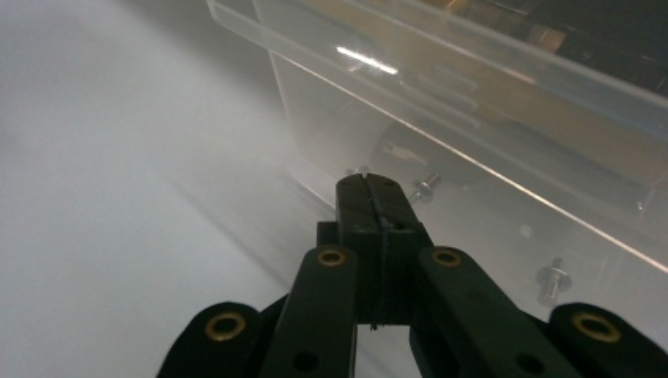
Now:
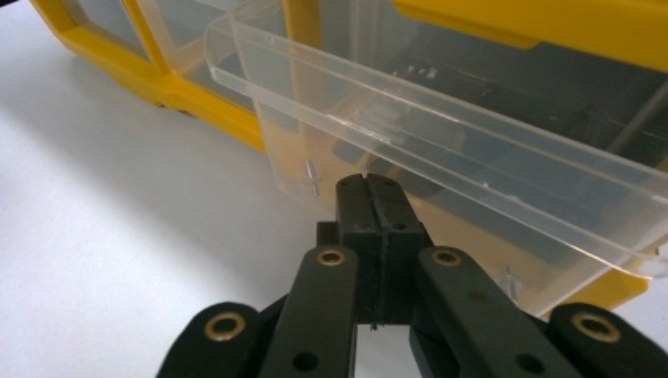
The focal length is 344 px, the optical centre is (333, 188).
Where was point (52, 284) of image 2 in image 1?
[173, 129]
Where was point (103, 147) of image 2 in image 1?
[202, 21]
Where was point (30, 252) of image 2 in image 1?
[149, 103]
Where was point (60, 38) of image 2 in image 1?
out of view
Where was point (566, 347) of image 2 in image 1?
on the gripper
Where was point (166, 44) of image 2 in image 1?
out of view
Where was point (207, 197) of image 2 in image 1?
[309, 70]
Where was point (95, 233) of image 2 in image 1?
[205, 92]
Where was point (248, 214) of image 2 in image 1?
[351, 87]
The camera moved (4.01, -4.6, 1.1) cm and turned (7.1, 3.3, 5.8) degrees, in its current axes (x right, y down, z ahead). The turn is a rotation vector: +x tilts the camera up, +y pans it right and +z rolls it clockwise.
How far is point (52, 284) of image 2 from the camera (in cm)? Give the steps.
In image 1: (173, 129)
Lens distortion: small
Corrected for the turn = (173, 129) rotated by (-7.1, -3.3, -5.8) degrees = (147, 189)
Parallax in x = 147 - 52 = 95 px
Pixels from centre = 147 - 333 = -186 px
Depth = (focal length * move right - pixels from centre * move ahead) / parallax = (344 * 4.01 - (-186) * 1.1) / 95 = (1379.44 - (-204.6)) / 95 = 1584.04 / 95 = 16.7 cm
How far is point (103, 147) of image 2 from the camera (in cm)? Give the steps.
In image 1: (202, 21)
Lens distortion: small
Corrected for the turn = (202, 21) rotated by (-7.1, -3.3, -5.8) degrees = (172, 82)
Parallax in x = 172 - 103 = 69 px
Pixels from centre = 172 - 333 = -161 px
Depth = (focal length * move right - pixels from centre * move ahead) / parallax = (344 * 4.01 - (-161) * 1.1) / 69 = (1379.44 - (-177.1)) / 69 = 1556.54 / 69 = 22.6 cm
